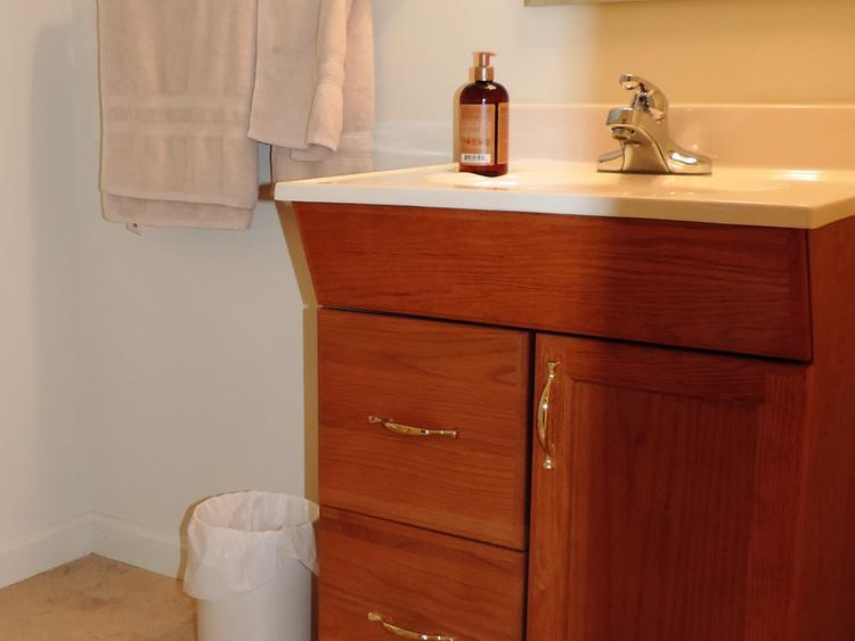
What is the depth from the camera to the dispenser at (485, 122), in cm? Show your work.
Edge pixels: (482, 51), (481, 176)
Real size across the view ≈ 17.1 cm
Apparent size = √((482 - 481)² + (176 - 51)²) = 125 px
Focal length ≈ 1210 px
Depth = focal length × real size / apparent size = 1210 × 17.1 / 125 = 165.5 cm
